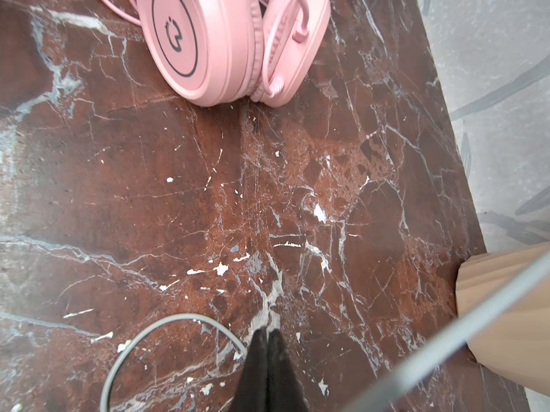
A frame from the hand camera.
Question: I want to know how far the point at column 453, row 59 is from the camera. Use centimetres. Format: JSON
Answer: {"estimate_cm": 51.7}

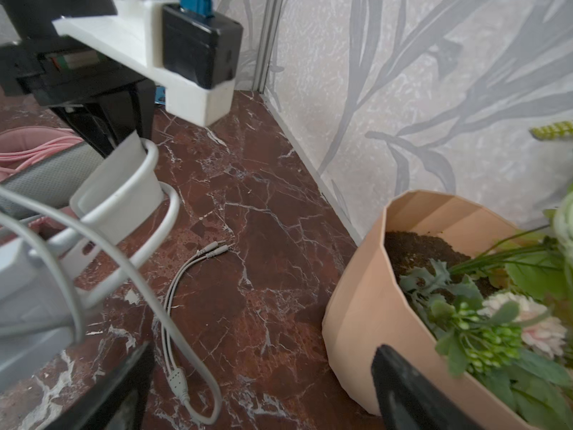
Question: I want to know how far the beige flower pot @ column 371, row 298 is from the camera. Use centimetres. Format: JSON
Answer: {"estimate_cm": 20.9}

